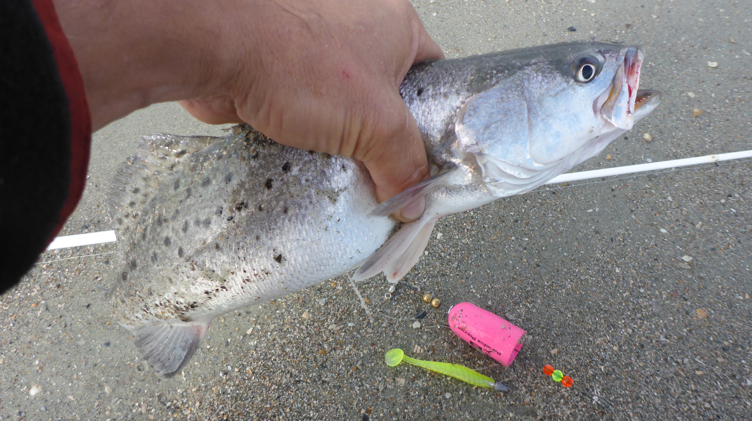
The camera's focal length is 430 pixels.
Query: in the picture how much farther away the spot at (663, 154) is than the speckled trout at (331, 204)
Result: 14.1 cm.
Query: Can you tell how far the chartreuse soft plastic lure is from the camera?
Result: 29.0 cm.
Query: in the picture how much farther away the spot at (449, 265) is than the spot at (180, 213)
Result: 8.8 cm.
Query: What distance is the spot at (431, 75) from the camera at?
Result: 24.2 cm.
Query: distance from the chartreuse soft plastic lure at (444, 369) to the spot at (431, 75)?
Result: 19.1 cm.
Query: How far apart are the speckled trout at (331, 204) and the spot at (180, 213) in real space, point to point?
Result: 9.4 cm.
